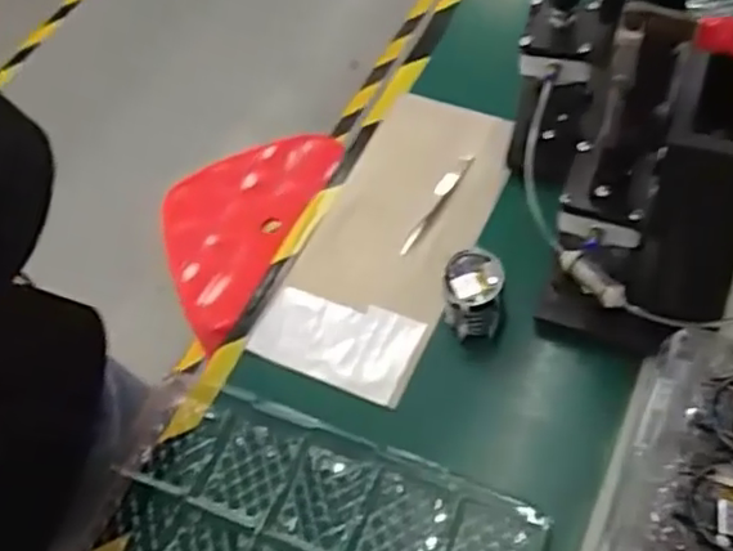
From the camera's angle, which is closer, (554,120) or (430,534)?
(430,534)

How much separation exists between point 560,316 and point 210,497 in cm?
27.6

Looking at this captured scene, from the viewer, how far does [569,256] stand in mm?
537

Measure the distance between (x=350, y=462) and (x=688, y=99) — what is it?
327mm

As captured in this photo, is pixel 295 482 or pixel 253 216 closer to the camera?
pixel 295 482

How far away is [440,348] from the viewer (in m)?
0.576

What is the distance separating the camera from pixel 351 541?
1.700 ft

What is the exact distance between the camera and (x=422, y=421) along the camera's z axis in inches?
22.93

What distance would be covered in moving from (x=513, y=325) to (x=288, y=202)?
53.7cm

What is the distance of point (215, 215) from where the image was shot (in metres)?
1.042

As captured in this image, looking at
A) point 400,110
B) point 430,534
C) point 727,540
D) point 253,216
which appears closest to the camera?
point 727,540

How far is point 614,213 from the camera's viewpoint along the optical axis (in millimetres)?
465

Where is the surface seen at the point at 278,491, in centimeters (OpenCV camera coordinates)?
(-5.9, 14.8, 54.2)

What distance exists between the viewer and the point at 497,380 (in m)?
0.566

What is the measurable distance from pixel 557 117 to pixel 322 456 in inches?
12.93

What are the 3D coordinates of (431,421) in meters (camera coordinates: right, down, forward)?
(0.050, 0.112, 0.581)

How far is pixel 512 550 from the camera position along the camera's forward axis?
484 millimetres

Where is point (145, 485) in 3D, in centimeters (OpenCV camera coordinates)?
(-14.9, 14.4, 55.5)

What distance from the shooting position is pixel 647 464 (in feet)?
1.325

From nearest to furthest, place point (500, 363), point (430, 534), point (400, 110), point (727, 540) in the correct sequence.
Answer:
point (727, 540)
point (430, 534)
point (500, 363)
point (400, 110)

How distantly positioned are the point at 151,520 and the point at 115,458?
0.049 meters

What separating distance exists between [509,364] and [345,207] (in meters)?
0.196
